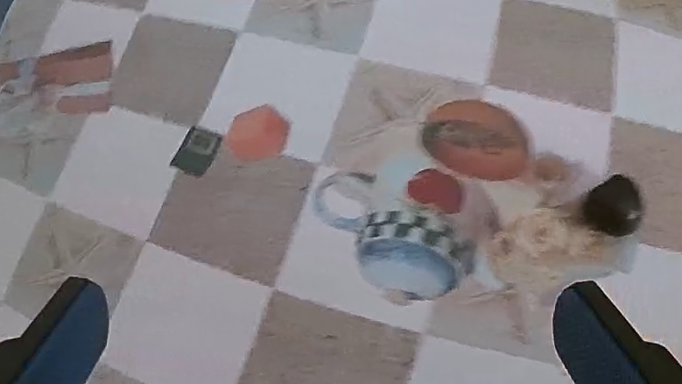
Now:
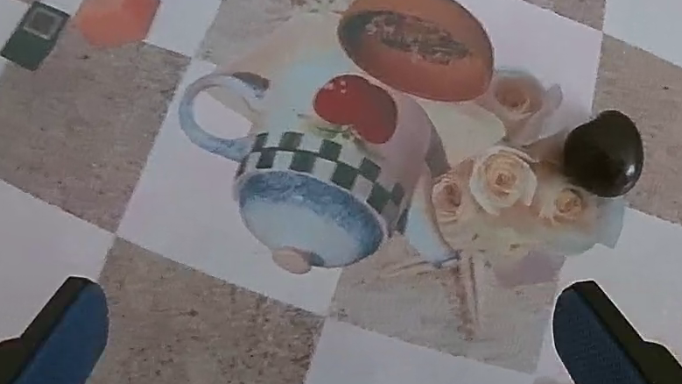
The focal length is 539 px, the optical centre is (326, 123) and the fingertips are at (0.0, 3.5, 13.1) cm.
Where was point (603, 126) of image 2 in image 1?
[609, 187]
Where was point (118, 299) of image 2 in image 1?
[276, 332]
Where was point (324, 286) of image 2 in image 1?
[420, 313]
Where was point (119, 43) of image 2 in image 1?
[263, 155]
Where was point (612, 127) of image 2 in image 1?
[616, 187]
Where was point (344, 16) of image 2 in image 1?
[423, 126]
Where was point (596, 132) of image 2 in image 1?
[604, 192]
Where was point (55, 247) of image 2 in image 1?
[226, 300]
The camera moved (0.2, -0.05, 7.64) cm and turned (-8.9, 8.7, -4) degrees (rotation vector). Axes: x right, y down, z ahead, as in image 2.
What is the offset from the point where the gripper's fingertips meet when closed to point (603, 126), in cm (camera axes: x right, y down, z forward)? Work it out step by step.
Same point in image 1: (609, 187)
Lens distortion: too large to triangulate
Depth ≈ 15.3 cm
Right of the camera ≈ 8.7 cm
Down from the camera ≈ 0.1 cm
From the fingertips = (right, down, depth) − fingertips = (8.7, 0.1, 15.3) − (0.0, 3.5, 13.1) = (8.7, -3.4, 2.2) cm
Would the fingertips close on that exact spot? no
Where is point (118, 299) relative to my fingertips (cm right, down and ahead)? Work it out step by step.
Same point in image 1: (276, 332)
Lens distortion: too large to triangulate
Depth ≈ 14.4 cm
Right of the camera ≈ -6.1 cm
Down from the camera ≈ 5.1 cm
From the fingertips = (right, down, depth) − fingertips = (-6.1, 5.1, 14.4) − (0.0, 3.5, 13.1) = (-6.1, 1.6, 1.3) cm
Would the fingertips close on that exact spot? no
